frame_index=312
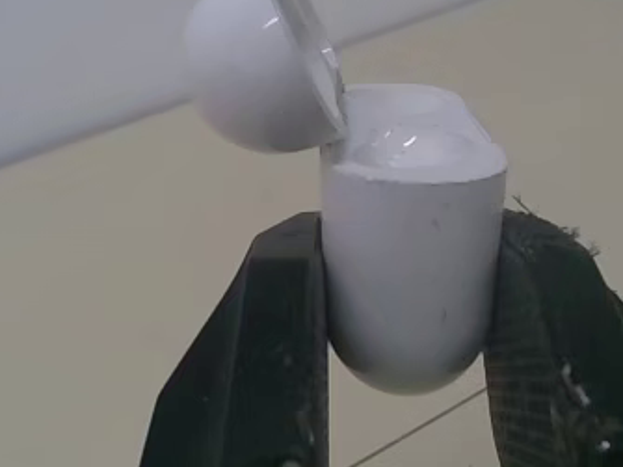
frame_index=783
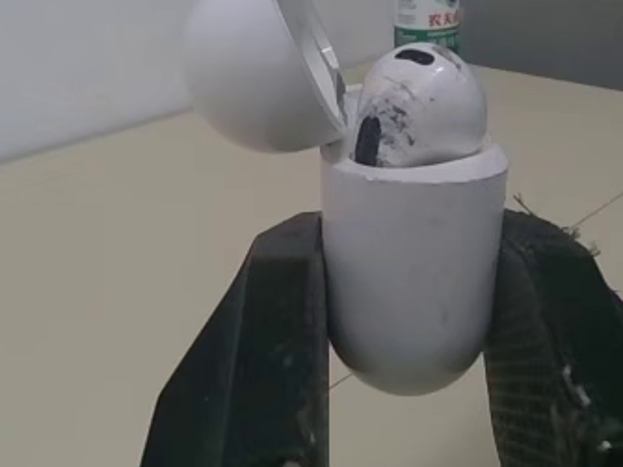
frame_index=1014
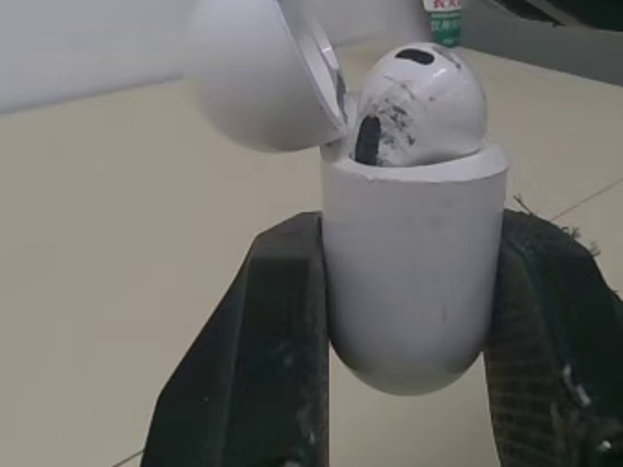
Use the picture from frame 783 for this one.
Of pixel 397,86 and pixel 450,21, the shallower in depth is pixel 397,86.
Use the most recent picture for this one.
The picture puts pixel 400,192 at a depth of 7.4 centimeters.
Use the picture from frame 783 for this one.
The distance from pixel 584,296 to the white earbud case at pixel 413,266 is 1.7 centimeters.
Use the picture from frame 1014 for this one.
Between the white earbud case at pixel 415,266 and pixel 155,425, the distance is 3.0 centimeters.
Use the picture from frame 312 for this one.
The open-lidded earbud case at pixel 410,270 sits 7.7 centimeters from the camera.
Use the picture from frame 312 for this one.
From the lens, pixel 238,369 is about 6.7 centimeters away.
